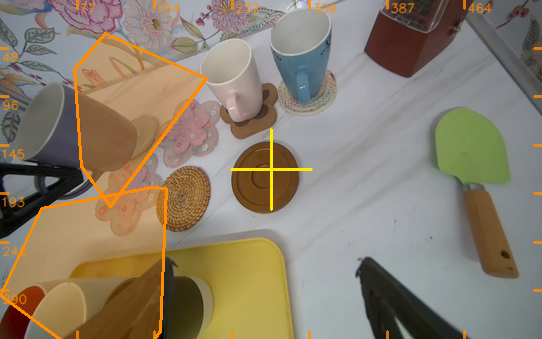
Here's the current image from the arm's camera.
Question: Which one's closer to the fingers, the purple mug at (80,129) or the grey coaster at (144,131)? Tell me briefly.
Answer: The purple mug.

